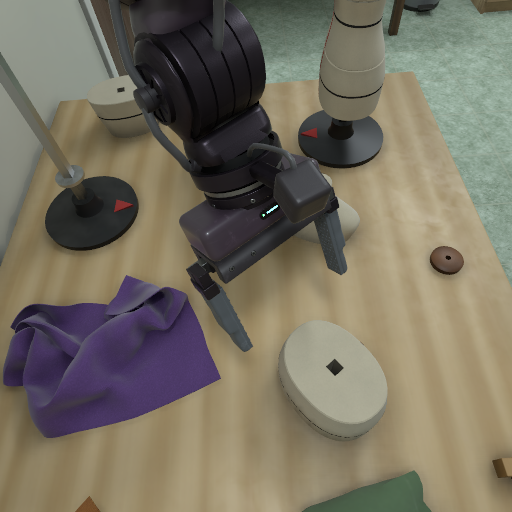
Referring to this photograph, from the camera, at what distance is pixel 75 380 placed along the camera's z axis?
43.5 cm

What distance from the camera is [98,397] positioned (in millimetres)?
457

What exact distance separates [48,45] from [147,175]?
0.39 m

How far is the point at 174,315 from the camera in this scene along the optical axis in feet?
1.61

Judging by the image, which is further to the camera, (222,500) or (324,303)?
(324,303)

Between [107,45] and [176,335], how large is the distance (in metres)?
0.98

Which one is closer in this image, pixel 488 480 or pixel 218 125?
pixel 218 125

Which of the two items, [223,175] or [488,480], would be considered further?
[488,480]

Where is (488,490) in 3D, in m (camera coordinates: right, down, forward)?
(0.232, 0.234, 0.394)

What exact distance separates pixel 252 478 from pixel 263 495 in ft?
0.06

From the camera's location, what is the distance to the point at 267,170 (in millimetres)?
248

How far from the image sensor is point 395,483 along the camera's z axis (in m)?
0.39

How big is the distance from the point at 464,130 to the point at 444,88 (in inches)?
12.42

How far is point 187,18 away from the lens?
0.714ft

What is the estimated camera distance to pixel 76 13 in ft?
3.04

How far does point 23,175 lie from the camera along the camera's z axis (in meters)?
0.67

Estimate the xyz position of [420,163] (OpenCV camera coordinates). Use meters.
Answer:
(0.268, -0.150, 0.641)

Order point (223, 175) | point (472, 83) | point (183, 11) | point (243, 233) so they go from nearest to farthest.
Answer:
point (183, 11) → point (223, 175) → point (243, 233) → point (472, 83)

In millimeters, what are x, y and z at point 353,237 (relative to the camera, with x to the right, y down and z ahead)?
(141, -27, 571)

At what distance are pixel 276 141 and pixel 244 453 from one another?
0.33 m

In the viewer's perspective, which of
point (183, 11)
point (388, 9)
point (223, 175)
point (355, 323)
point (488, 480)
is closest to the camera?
point (183, 11)

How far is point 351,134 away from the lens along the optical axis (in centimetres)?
66.1

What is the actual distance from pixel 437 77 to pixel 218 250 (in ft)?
7.16
